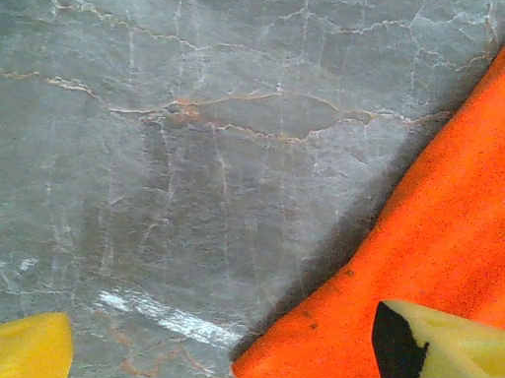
how far left or right do the fingers have to go to be in line with the orange cloth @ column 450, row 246
Answer:
3.5in to the right.
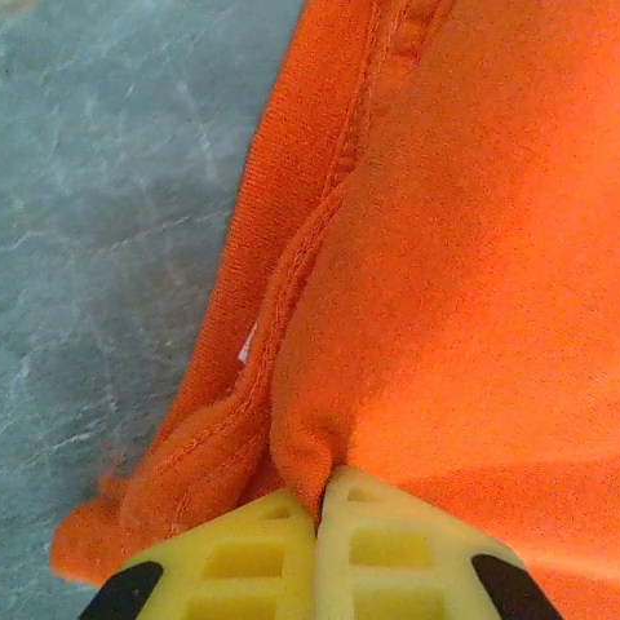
how far left or right do the fingers have to go to be in line with the orange cloth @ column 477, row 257
Answer:
1.4in to the right.
